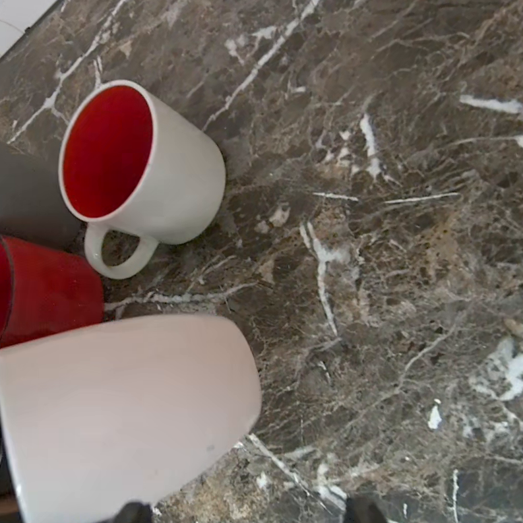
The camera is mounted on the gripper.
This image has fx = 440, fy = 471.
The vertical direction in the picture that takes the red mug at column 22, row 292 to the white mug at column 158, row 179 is up.
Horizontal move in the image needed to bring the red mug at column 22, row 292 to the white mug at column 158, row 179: right.
